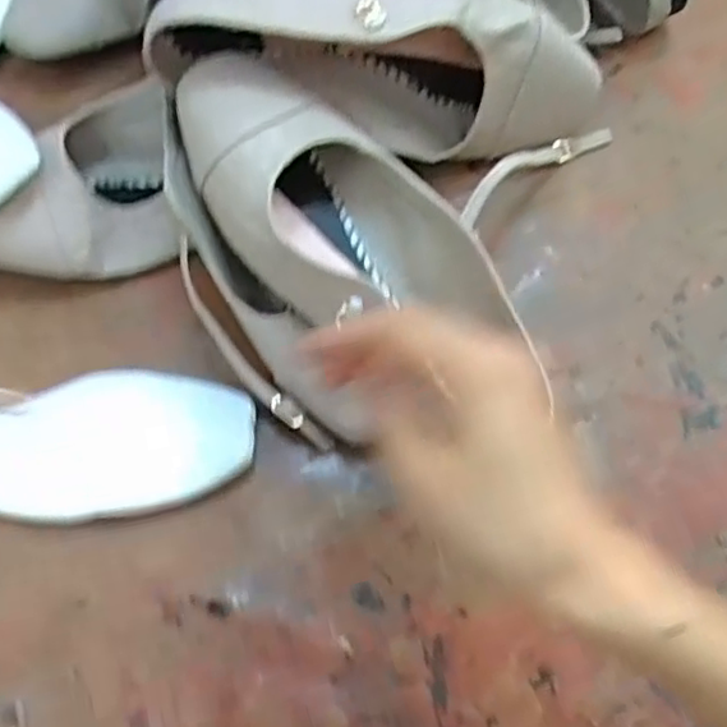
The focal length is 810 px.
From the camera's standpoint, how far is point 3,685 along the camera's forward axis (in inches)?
15.19

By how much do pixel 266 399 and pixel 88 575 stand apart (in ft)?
0.41

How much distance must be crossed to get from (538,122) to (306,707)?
1.137 feet

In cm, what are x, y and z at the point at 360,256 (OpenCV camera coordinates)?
(-0.2, -5.8, 44.1)

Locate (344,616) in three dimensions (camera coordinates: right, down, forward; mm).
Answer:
(-10, 125, 399)

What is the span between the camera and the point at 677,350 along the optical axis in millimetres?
459

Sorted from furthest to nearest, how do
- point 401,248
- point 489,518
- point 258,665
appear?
point 401,248
point 258,665
point 489,518

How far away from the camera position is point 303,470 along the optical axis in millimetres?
424

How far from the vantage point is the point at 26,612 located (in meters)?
0.40

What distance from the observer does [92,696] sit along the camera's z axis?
386mm

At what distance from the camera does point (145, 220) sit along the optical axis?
18.07 inches

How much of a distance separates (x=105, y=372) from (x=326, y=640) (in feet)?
0.60

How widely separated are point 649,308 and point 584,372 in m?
0.06

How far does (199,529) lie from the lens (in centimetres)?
41.3

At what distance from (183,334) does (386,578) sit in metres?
0.18

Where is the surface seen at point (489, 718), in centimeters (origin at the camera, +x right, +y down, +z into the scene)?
(6.0, 16.9, 38.5)

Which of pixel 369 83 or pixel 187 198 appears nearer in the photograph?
pixel 187 198

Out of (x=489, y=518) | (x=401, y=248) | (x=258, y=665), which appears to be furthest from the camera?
(x=401, y=248)

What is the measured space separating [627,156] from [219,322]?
0.891ft

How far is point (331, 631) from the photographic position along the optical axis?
0.40 meters

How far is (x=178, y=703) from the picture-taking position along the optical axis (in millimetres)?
385

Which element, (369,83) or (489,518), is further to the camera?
(369,83)
